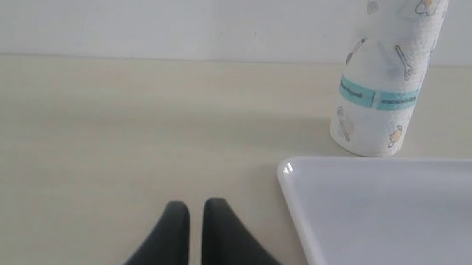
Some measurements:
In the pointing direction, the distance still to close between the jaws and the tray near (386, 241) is 21 centimeters.
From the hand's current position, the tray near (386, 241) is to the right.
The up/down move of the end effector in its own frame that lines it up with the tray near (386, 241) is 14 centimeters down.
